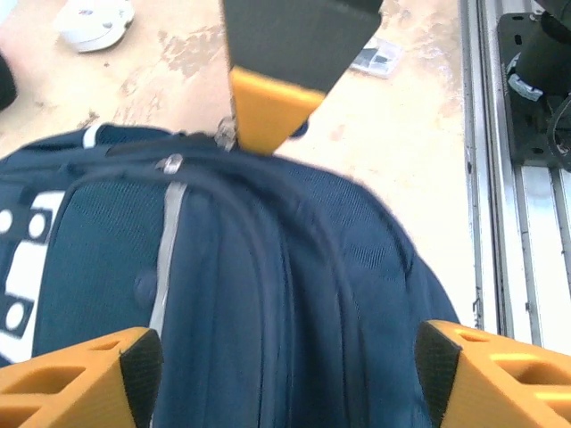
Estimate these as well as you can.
Operator: I need the actual distance from the spot at x=121, y=114 to the spot at x=443, y=249, not the on-screen one. In metres, please.
Robot: 0.390
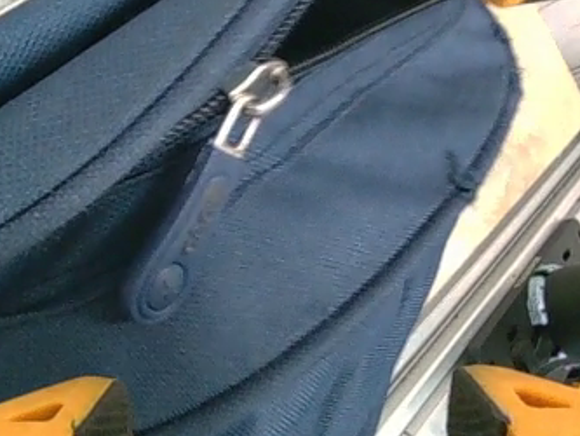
Operator: I need the actual distance from the spot at x=500, y=395 to the spot at x=28, y=25, not the on-screen one. In metres, please.
Robot: 0.083
